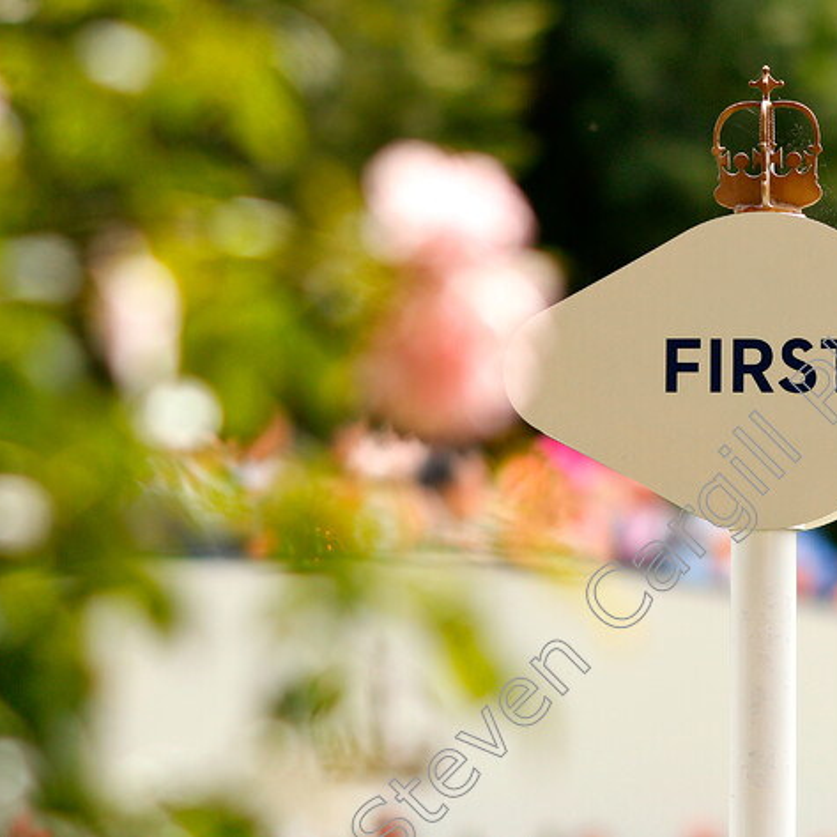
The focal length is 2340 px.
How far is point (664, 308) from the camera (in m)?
2.031
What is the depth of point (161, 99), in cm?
160.7
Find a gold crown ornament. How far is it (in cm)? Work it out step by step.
Position in the image: (767, 161)
Edges: (765, 68), (768, 211)
Size in the image = sqrt((768 - 765)^2 + (211 - 68)^2) = 143 px
Physical size: about 12.6 cm
Distance = focal length * physical size / size in the image = 2340 * 12.6 / 143 = 206.2 cm
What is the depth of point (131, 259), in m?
1.564
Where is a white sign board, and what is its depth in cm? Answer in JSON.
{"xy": [765, 372], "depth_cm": 201.7}
